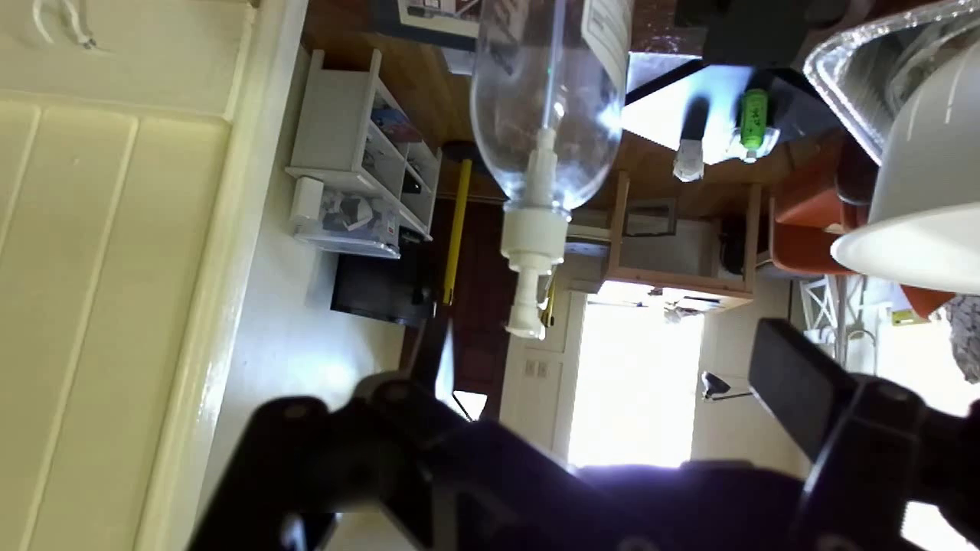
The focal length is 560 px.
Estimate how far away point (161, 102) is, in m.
0.41
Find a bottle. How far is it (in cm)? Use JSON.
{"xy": [553, 44], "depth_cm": 24.5}
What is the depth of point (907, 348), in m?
3.00
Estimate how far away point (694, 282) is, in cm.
352.1
